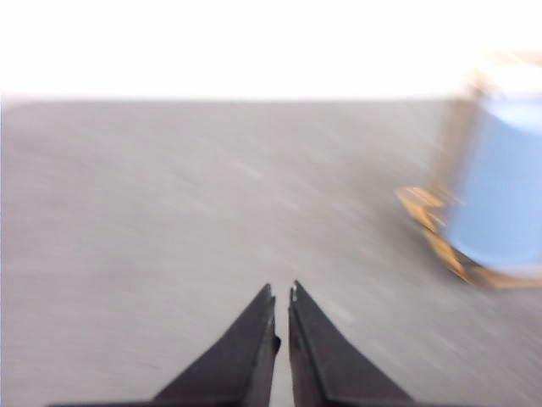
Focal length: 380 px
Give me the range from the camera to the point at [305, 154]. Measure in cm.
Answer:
54.4 centimetres or so.
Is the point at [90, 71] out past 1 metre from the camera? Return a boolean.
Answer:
False
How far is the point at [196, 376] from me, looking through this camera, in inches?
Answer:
Around 3.0 inches.
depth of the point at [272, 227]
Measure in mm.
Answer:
I'd estimate 407 millimetres.
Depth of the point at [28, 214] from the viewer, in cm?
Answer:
The camera is 41.7 centimetres from the point at [28, 214].
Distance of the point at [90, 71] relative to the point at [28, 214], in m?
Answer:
Approximately 0.354 metres.
